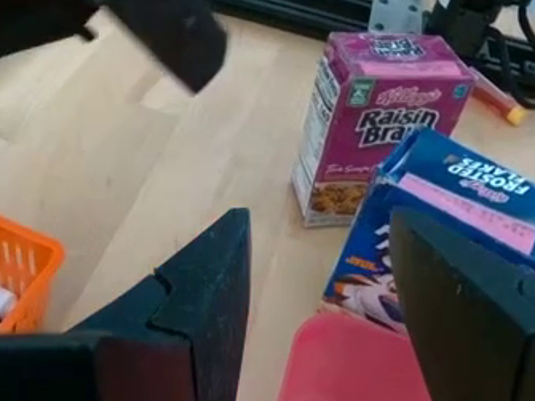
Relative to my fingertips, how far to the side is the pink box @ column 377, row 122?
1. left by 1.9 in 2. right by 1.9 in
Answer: 2. right by 1.9 in
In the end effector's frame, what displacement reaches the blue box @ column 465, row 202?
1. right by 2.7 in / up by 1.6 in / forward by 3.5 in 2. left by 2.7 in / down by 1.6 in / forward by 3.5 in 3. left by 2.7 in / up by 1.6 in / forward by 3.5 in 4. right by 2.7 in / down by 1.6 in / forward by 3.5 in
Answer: 4. right by 2.7 in / down by 1.6 in / forward by 3.5 in
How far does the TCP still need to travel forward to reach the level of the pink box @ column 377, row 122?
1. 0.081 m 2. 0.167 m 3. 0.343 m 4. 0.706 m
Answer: 2. 0.167 m
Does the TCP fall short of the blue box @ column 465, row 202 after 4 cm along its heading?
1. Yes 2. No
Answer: 1. Yes
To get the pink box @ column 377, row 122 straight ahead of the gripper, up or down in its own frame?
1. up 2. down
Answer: 2. down
